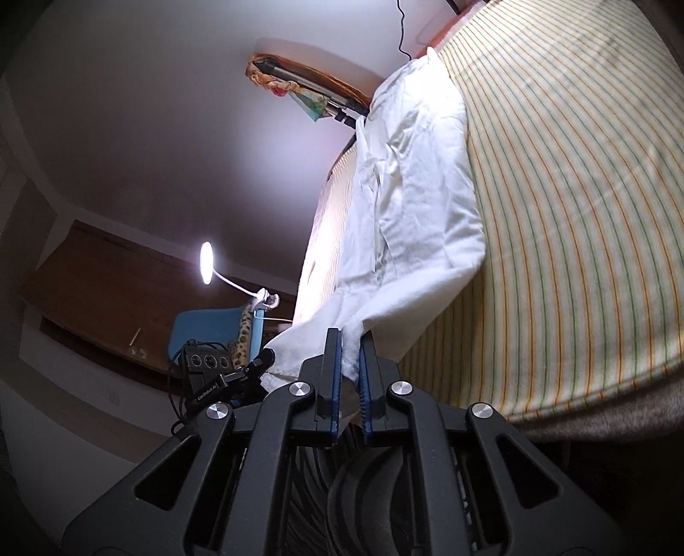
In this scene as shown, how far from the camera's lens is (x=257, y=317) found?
2.883 feet

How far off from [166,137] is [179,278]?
3.176 feet

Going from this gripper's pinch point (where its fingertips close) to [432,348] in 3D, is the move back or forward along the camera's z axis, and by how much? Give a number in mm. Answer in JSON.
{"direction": "forward", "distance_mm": 81}

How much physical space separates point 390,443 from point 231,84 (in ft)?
2.619

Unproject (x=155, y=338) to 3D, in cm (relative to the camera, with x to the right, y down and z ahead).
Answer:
(-95.3, 34.0, 105.0)

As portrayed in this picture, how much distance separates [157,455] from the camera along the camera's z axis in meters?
0.043

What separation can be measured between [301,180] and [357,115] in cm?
38.2

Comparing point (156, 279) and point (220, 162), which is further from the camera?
point (156, 279)

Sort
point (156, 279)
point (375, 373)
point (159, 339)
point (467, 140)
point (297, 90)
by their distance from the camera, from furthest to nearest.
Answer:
point (156, 279)
point (159, 339)
point (297, 90)
point (467, 140)
point (375, 373)

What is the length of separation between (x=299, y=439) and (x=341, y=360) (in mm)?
45

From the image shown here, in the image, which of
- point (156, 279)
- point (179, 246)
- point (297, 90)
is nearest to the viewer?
point (297, 90)

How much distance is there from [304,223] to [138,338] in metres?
1.030

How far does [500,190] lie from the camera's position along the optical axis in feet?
0.590

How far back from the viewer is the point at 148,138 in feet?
2.293

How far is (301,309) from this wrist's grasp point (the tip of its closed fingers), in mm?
503

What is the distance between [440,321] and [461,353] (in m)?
0.037

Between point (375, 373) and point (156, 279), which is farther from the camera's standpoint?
point (156, 279)

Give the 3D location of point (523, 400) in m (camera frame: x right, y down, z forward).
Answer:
(0.110, 0.080, 0.120)

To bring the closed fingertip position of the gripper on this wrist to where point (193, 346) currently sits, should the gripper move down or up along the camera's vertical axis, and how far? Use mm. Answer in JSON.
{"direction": "down", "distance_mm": 68}

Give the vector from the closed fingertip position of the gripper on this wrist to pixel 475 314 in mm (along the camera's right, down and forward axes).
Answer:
(98, -4, 51)

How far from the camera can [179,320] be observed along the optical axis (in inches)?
44.22

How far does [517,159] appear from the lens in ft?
0.551

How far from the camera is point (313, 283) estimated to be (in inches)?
22.84

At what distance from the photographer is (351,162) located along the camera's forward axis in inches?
22.98

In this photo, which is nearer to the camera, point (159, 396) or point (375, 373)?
point (375, 373)

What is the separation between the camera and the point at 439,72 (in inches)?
12.19

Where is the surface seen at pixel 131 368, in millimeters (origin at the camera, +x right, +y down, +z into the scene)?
(-1116, 511, 975)
